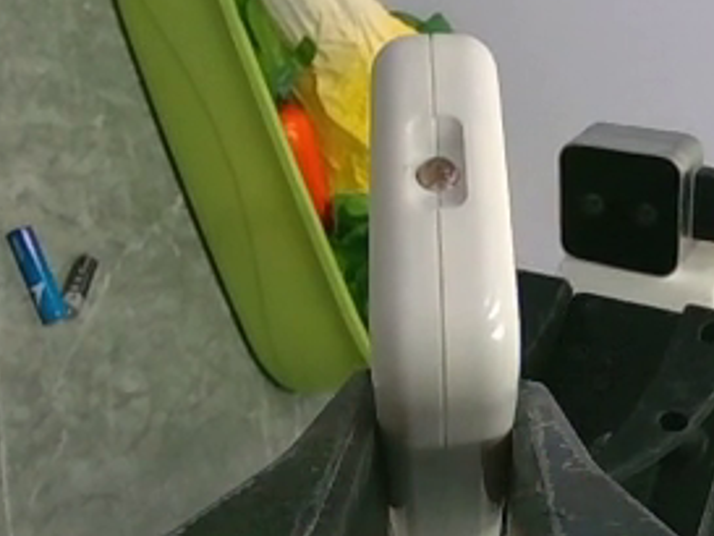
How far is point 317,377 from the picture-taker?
649mm

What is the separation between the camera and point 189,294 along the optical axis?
0.611m

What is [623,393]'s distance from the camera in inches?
11.18

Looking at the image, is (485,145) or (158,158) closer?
(485,145)

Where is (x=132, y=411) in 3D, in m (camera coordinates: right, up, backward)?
(-0.105, -0.069, -0.505)

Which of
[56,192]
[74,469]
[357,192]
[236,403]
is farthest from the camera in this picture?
[357,192]

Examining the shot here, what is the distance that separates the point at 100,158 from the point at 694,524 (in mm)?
404

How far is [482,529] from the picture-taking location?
0.131 m

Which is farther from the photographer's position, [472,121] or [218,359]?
[218,359]

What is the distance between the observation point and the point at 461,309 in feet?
0.371

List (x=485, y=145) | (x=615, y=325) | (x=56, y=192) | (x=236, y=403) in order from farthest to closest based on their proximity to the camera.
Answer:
(x=236, y=403) > (x=56, y=192) > (x=615, y=325) > (x=485, y=145)

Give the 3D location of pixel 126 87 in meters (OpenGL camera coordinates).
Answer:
(-0.135, 0.108, -0.638)

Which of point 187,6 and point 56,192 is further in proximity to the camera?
point 187,6

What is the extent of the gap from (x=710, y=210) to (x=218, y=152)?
37.9 centimetres

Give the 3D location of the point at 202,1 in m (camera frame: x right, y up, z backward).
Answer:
(-0.089, 0.157, -0.621)

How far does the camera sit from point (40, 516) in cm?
41.8

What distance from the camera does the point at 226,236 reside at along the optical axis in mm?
643

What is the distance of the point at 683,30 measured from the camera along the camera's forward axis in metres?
0.821

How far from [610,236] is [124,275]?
30.1 centimetres

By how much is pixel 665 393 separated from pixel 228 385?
1.250 ft

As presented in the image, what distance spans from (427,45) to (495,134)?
0.65 inches

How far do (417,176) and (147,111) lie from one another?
1.817ft

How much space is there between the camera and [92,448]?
0.465 meters
